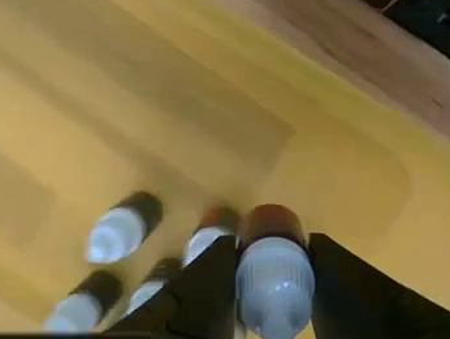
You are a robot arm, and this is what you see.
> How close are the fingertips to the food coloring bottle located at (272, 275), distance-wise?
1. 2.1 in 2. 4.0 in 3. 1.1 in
3
